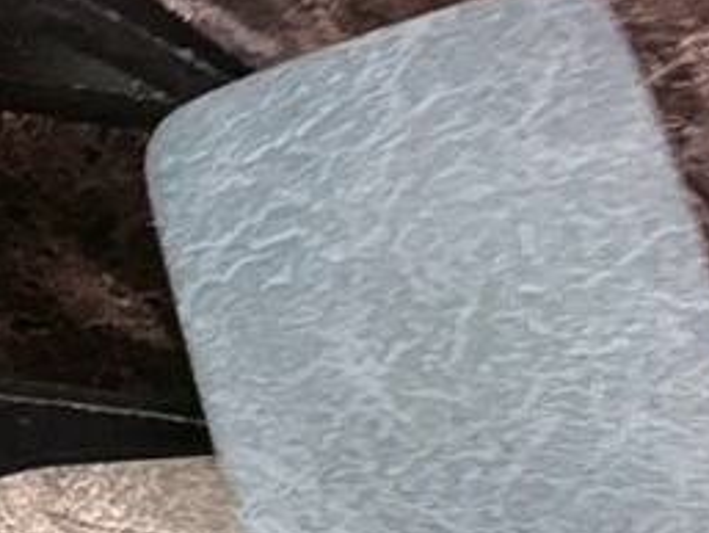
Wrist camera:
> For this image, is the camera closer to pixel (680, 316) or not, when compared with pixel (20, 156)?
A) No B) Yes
B
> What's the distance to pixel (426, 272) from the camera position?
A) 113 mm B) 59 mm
A
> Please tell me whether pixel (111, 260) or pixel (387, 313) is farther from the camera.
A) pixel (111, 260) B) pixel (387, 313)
A
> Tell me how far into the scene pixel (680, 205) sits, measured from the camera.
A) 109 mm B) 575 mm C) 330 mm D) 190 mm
A
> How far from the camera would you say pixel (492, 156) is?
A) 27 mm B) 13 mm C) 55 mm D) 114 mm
D
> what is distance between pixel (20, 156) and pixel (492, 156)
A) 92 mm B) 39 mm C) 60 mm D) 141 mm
A
